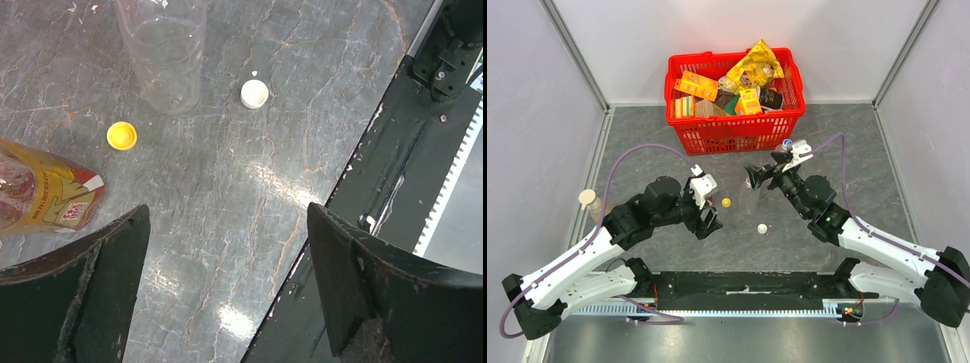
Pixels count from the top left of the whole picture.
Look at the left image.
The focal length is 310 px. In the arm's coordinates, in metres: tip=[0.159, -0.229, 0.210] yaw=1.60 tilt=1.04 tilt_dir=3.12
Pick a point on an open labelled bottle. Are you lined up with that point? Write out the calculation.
Open labelled bottle: pixel (36, 195)
Going straight down, the gripper lands at: (215, 221)
Gap right in the image: about -0.120 m
Gap up in the image: about 0.013 m
Image right, in the arm's axes = (cos(yaw), sin(yaw)) = (cos(1.60), sin(1.60)) = (-0.029, 1.000)
Image up, in the arm's axes = (-sin(yaw), cos(yaw)) = (-1.000, -0.029)
Move = gap right * image right + gap up * image up = -0.120 * (-0.029, 1.000) + 0.013 * (-1.000, -0.029) = (-0.010, -0.120) m
New position = tip + move = (0.159, -0.229) + (-0.010, -0.120) = (0.149, -0.349) m
Length of the move = sqrt((-0.010)^2 + (-0.120)^2) = 0.120 m
Lined up (within 0.02 m)? 0.120 >= 0.02, so no
